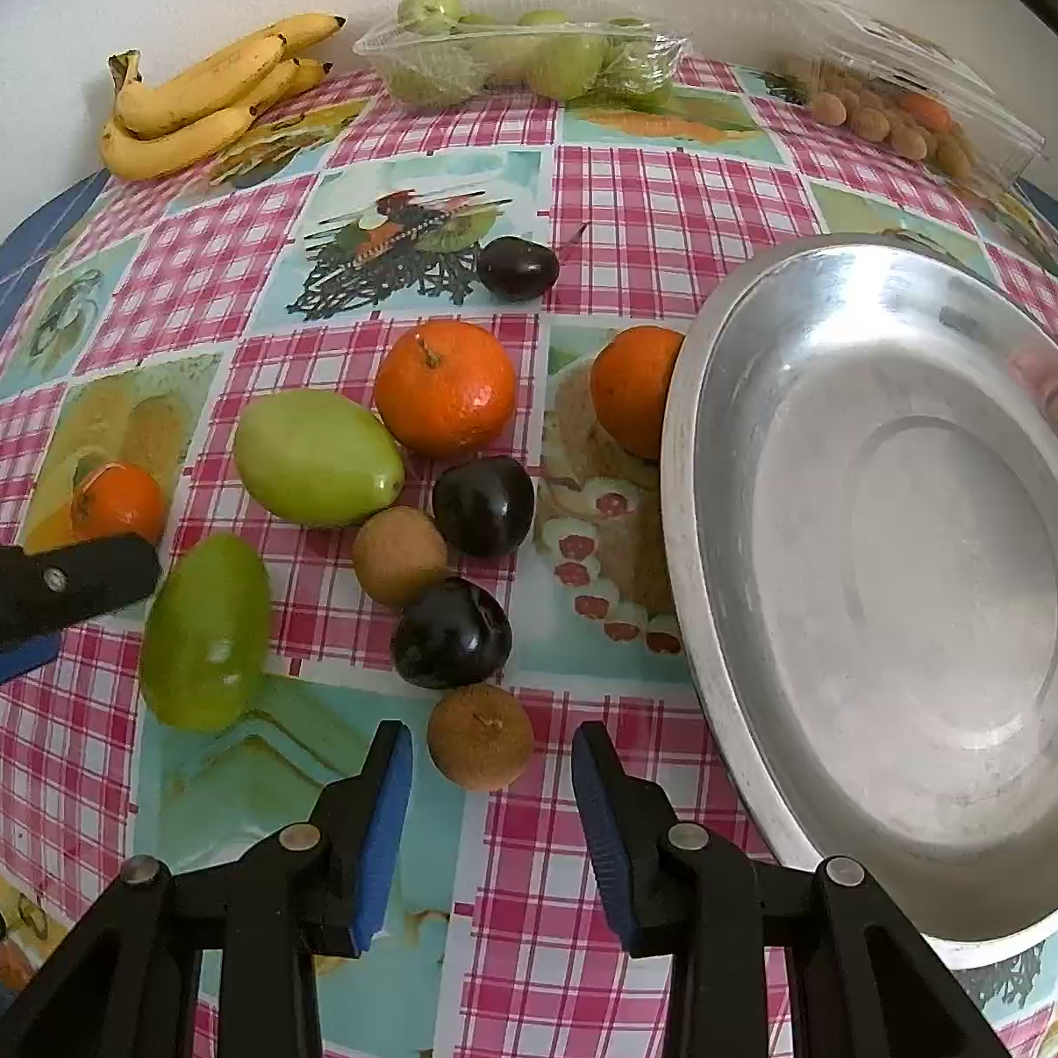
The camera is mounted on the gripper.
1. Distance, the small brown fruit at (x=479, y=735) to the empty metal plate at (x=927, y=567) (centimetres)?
Approx. 14.9cm
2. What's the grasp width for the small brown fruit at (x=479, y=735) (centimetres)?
Approx. 2.5cm
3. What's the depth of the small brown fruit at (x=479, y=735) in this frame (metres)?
Approx. 0.119m
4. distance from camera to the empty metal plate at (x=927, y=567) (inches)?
Approx. 5.1in
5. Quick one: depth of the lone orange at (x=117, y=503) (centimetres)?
Approx. 14.8cm
